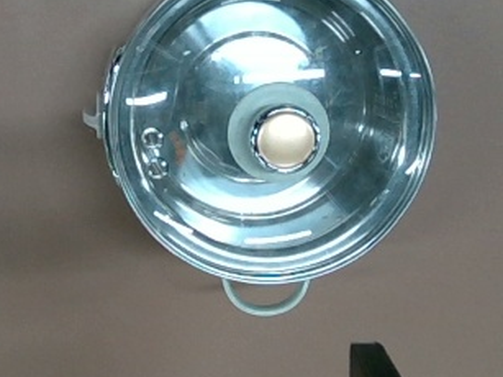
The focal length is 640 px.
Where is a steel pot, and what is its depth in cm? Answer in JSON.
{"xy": [261, 122], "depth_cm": 41.8}
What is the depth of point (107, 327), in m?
0.618
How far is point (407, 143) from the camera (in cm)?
49.7
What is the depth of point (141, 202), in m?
0.466
